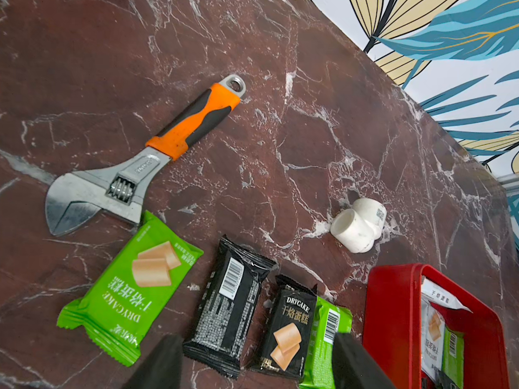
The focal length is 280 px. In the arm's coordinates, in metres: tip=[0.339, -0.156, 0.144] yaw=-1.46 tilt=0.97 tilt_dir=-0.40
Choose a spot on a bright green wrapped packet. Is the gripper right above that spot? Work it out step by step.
Bright green wrapped packet: pixel (134, 288)
Going straight down, the gripper lands at: (154, 320)
Offset right in the picture: about -0.016 m
Offset up in the picture: about 0.019 m
Picture right, in the arm's axes = (cos(yaw), sin(yaw)) = (cos(-1.46), sin(-1.46)) = (0.111, -0.994)
Picture up, in the arm's axes = (-sin(yaw), cos(yaw)) = (0.994, 0.111)
Move = offset right * picture right + offset up * picture up = -0.016 * (0.111, -0.994) + 0.019 * (0.994, 0.111) = (0.017, 0.018) m
Target = tip + move = (0.339, -0.156) + (0.017, 0.018) = (0.356, -0.138) m
Distance to move = sqrt(0.017^2 + 0.018^2) = 0.025 m
Lined up (within 0.02 m)? 0.025 >= 0.02, so no
